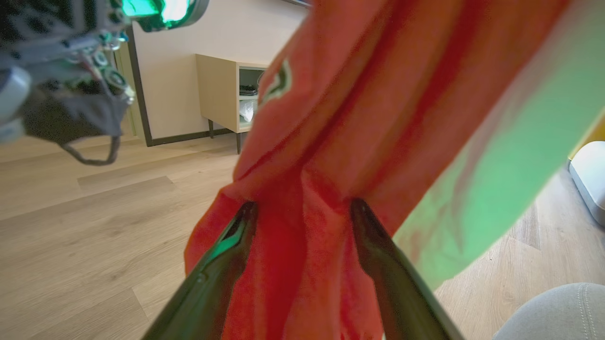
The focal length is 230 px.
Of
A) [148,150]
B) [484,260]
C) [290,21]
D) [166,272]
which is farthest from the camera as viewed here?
[290,21]

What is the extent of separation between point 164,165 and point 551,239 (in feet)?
6.046

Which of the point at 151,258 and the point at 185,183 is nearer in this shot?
the point at 151,258

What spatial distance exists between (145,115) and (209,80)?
1.324 ft

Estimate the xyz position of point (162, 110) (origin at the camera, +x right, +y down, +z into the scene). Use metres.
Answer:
(-0.807, -0.341, 1.343)

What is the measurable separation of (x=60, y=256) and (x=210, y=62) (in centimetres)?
107.6

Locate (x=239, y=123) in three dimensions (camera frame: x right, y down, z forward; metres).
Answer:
(-0.348, -0.256, 1.315)

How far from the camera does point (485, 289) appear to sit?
72.8cm

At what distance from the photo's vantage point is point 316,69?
0.285 ft

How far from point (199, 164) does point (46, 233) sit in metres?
0.626

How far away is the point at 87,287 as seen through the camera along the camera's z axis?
574 millimetres

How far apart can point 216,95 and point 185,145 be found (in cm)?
35.9

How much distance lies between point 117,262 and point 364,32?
848 mm

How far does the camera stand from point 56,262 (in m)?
0.620

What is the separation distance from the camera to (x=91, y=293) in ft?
1.847

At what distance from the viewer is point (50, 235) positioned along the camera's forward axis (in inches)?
27.60

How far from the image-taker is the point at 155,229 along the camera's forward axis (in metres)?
0.781

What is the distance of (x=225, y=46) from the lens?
1.423 m

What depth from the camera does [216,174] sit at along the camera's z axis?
45.09 inches

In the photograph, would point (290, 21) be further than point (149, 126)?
Yes

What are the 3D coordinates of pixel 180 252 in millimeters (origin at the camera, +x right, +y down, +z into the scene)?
(-368, 254, 707)

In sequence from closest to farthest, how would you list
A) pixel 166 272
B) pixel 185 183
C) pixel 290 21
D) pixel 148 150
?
pixel 166 272 < pixel 185 183 < pixel 148 150 < pixel 290 21

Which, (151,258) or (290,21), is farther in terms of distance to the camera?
(290,21)
